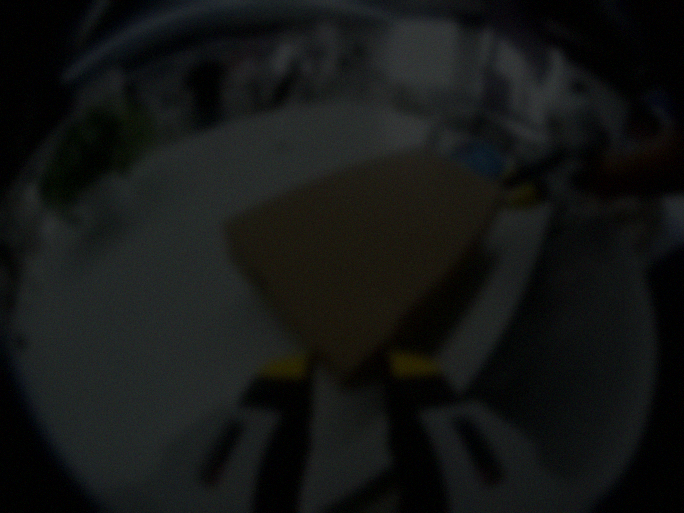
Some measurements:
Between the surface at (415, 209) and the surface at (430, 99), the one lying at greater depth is the surface at (430, 99).
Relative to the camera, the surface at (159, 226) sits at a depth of 12.0 inches.
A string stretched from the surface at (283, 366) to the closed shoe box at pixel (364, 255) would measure 3.4 inches.
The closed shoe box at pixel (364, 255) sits 5.9 inches from the camera.
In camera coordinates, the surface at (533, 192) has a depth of 7.8 inches.
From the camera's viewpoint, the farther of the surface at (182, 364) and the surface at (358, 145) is the surface at (358, 145).
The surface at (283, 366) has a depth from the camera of 3.6 inches.
